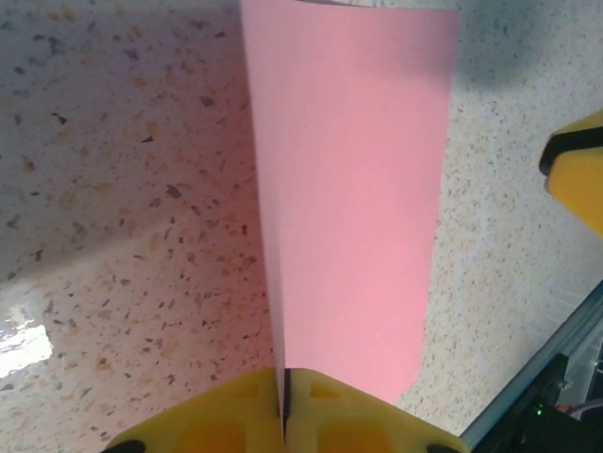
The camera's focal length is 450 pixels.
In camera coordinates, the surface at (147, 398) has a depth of 135 mm.
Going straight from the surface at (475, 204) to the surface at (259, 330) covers 154 mm.
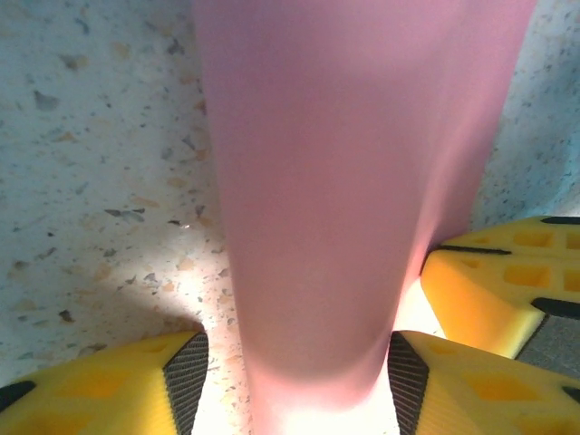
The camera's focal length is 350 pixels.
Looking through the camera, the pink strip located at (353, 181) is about 79 mm away.
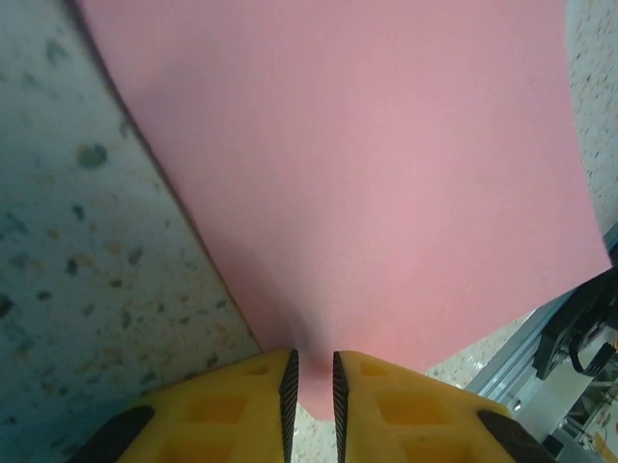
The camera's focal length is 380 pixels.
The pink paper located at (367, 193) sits 85 mm from the camera.
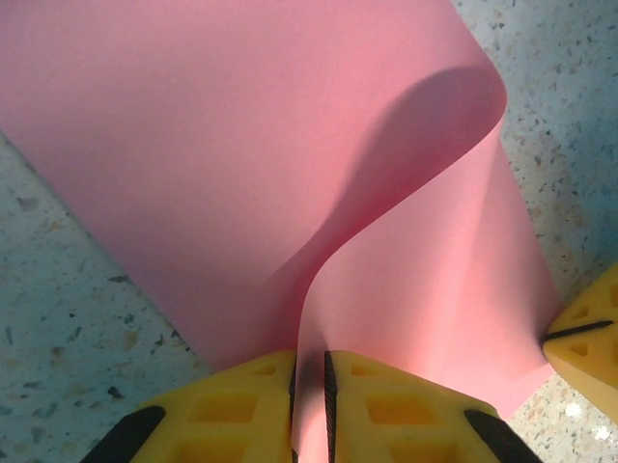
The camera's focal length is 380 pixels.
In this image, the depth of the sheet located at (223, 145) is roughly 80 mm.
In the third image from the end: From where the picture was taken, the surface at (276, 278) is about 85 mm away.
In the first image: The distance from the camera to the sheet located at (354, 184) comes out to 175 mm.
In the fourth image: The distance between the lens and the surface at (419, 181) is 99 mm.
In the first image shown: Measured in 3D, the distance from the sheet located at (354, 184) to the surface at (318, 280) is 40 mm.
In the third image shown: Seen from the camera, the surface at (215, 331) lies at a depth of 74 mm.
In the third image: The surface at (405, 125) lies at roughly 84 mm from the camera.
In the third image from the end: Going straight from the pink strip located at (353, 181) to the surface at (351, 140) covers 10 mm.
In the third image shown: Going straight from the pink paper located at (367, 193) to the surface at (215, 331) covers 44 mm.
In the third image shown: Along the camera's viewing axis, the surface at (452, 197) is 109 mm out.
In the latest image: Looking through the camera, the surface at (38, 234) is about 71 mm away.
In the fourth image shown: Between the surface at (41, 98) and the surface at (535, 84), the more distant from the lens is the surface at (535, 84).
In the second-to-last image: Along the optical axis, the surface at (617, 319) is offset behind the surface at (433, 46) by 216 mm.
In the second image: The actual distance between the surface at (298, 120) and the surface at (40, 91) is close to 41 mm.
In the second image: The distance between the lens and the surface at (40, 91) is 51 mm.
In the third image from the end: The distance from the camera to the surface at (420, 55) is 71 mm.
